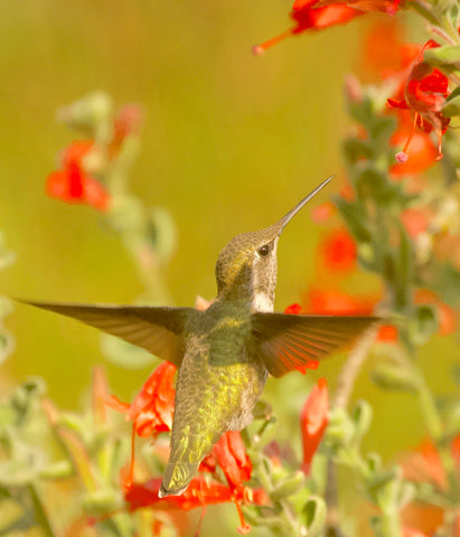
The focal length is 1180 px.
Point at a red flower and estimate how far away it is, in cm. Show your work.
Pixel: (188, 496)
Endpoints: (124, 496), (265, 495)
Span in the image = √((265 - 124)² + (496 - 495)²) = 141 px
True span ≈ 4.0 cm
Depth = focal length · true span / span in the image = 1180 · 4.0 / 141 = 33.5 cm
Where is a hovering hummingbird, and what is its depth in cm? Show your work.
Pixel: (223, 346)
Endpoints: (162, 483), (330, 178)
Span in the image = √((330 - 162)² + (483 - 178)²) = 348 px
True span ≈ 9.8 cm
Depth = focal length · true span / span in the image = 1180 · 9.8 / 348 = 33.2 cm
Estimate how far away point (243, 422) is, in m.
0.319
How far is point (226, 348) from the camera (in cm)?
33.4
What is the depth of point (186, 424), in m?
0.327
